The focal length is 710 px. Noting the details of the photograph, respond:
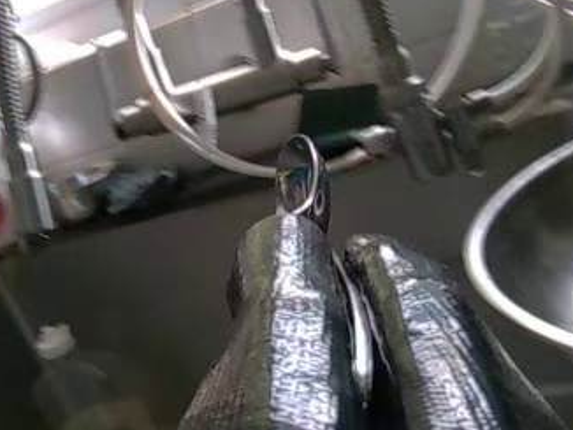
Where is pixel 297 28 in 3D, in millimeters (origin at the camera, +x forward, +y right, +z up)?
(514, 8, 137)

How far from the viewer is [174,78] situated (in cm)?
57.2

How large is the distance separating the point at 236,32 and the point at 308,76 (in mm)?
78

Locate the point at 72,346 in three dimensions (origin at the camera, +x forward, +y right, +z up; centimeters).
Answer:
(57.4, -18.2, -11.2)

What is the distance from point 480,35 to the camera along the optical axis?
48.4 cm

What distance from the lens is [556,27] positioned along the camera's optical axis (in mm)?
361

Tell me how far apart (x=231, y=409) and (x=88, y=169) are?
1.923 ft

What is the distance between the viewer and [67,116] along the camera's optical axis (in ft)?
2.04

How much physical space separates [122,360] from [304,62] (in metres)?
0.31

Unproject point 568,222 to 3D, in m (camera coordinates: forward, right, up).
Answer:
(0.247, 0.100, -0.003)

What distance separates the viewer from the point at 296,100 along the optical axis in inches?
21.88

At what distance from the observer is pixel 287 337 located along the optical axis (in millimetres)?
63

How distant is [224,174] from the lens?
55.8cm

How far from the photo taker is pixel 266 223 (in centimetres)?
8.7

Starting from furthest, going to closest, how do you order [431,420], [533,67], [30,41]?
[30,41]
[533,67]
[431,420]

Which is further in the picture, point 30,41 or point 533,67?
point 30,41

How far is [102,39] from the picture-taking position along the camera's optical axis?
58.7 cm

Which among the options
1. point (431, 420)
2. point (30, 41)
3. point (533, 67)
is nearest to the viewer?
point (431, 420)

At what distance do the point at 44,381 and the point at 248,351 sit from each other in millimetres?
573

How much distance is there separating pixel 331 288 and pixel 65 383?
0.57 m

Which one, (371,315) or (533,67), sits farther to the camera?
(533,67)
